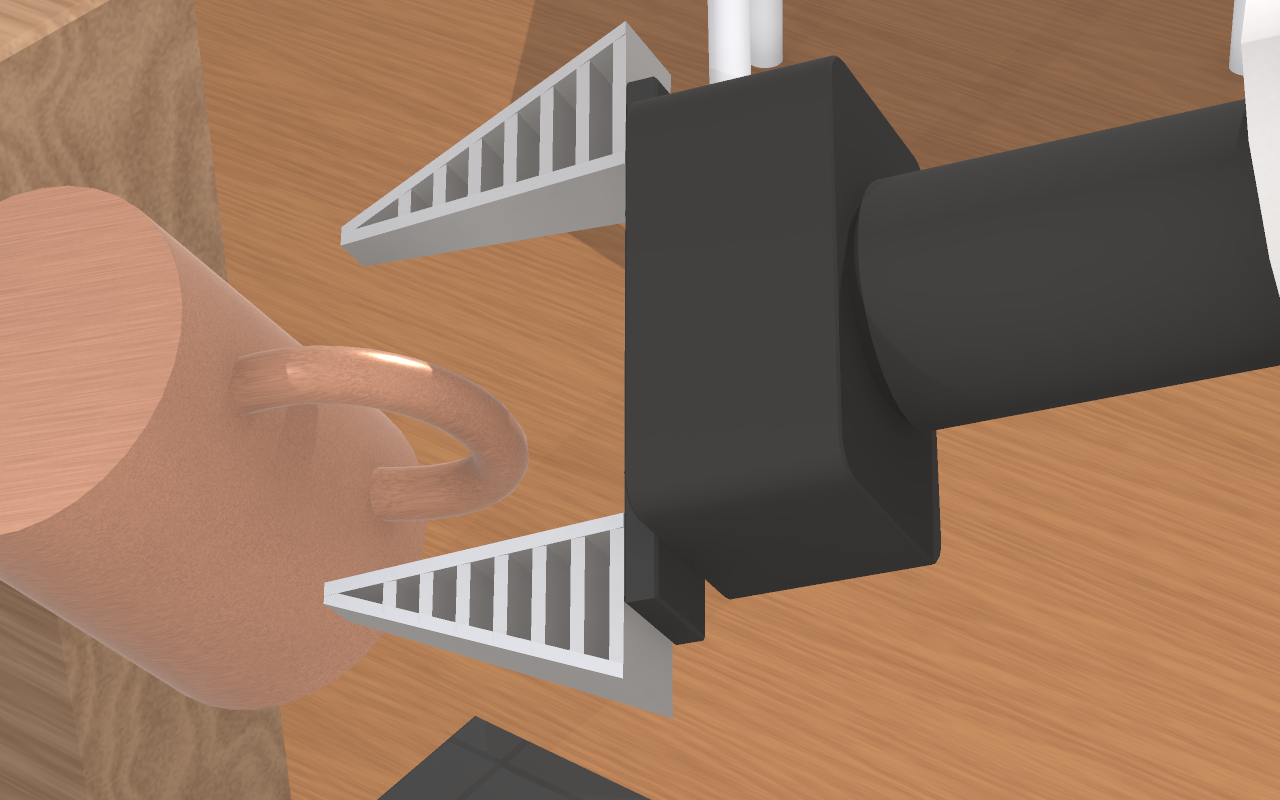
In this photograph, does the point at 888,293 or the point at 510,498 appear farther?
the point at 510,498

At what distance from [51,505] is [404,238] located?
8.5 centimetres

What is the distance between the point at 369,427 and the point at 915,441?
0.376 ft

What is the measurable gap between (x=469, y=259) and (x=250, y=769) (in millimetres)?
740

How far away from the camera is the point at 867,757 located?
1926 mm

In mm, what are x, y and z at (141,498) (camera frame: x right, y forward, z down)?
(-83, 546, 16)

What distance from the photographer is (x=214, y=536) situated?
0.563 m

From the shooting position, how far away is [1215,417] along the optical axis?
2.196 metres

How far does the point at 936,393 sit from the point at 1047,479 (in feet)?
5.377

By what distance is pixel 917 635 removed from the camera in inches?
79.43

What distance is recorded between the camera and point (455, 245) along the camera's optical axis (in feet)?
1.930

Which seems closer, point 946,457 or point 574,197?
point 574,197

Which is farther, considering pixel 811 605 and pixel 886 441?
pixel 811 605

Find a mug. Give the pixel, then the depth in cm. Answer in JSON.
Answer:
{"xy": [207, 457], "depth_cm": 55.3}

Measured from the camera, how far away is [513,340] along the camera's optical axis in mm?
2298

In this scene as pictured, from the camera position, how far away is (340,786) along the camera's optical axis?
192.0cm

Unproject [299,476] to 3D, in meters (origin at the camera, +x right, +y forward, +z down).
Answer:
(-0.060, 0.575, 0.013)

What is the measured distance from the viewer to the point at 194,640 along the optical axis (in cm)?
58.4
